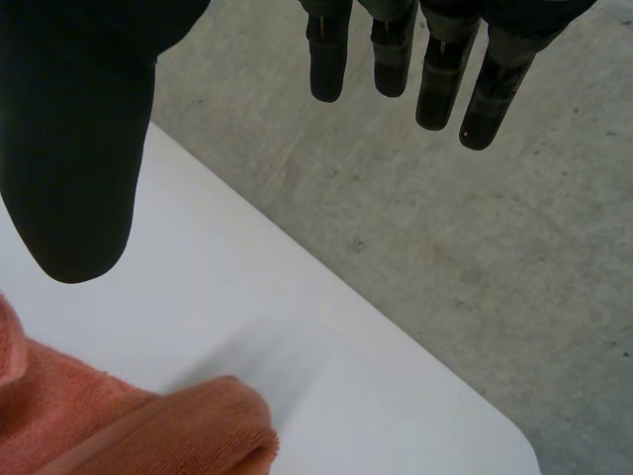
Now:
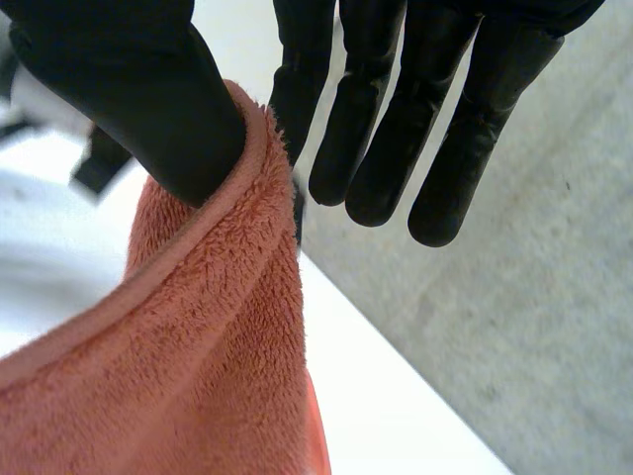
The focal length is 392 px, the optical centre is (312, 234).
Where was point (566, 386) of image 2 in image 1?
[420, 227]
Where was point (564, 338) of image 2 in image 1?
[418, 184]
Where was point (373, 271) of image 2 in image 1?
[237, 140]
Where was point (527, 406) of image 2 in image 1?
[388, 250]
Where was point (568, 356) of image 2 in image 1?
[421, 200]
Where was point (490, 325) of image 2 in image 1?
[353, 180]
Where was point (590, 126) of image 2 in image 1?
out of view
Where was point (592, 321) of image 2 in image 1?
[442, 163]
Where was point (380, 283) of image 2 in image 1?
[245, 152]
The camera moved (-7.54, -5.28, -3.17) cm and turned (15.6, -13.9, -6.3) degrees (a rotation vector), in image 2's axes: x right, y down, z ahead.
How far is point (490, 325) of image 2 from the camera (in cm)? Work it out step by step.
Same point in image 1: (353, 180)
Lens distortion: small
With the camera's turn undone = (353, 180) rotated by (-15.6, 13.9, 6.3) degrees = (454, 298)
Disparity in x = 454 − 490 = -36 px
Pixels from centre = 454 − 312 = 142 px
Depth = (focal length × move right − pixels from centre × move ahead) / disparity = (392 × (-7.54) − 142 × (-3.17)) / (-36) = (-2955.68 − (-450.14)) / (-36) = -2505.54 / (-36) = 69.6 cm
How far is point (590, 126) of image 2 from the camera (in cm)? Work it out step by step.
Same point in image 1: out of view, so can't triangulate
Estimated depth ≈ 63.6 cm
